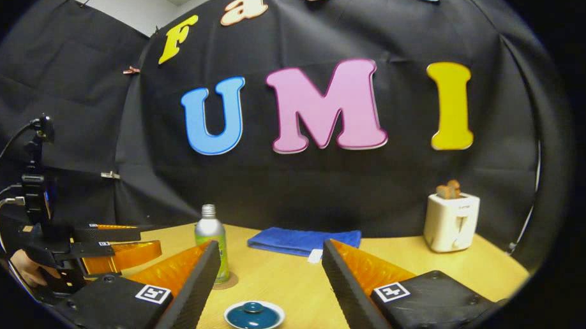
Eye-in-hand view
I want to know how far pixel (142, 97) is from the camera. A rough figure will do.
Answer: 93 cm.
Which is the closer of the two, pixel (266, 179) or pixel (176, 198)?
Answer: Pixel (266, 179).
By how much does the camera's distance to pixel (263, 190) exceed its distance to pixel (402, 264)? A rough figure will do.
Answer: 35 cm.
